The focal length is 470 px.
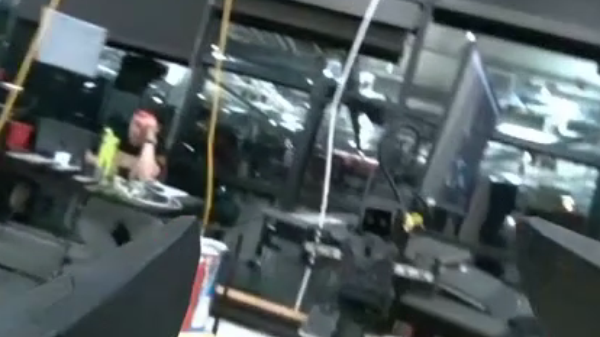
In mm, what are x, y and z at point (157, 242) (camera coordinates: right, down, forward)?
(-27, 14, 90)

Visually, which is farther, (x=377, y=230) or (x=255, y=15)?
(x=255, y=15)

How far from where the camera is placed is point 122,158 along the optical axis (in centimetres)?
274.7

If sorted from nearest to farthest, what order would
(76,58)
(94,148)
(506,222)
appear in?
(94,148), (76,58), (506,222)

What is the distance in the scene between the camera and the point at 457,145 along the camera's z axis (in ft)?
3.90

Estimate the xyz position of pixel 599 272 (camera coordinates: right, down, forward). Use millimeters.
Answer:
(51, 18, 78)

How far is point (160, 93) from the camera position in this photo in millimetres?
3475

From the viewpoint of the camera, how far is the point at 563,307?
88mm

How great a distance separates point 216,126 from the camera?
3509 millimetres

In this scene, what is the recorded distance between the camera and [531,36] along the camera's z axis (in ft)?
10.93

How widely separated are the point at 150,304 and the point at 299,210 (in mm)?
1249

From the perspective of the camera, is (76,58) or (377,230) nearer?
(377,230)

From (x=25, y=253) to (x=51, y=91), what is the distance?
1089mm

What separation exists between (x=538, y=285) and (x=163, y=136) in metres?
3.55

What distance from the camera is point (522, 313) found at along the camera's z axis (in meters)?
1.12

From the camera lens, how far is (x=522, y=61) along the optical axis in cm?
337.5

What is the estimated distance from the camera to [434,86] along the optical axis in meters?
3.40

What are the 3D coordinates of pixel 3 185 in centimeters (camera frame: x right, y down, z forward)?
(-211.3, 12.2, 337.9)

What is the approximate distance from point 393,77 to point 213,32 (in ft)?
4.53

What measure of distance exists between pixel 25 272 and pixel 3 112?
118.6 centimetres

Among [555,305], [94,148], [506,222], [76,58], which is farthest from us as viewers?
[506,222]

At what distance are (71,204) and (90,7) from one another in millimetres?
1573

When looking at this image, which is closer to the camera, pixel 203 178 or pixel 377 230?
pixel 377 230
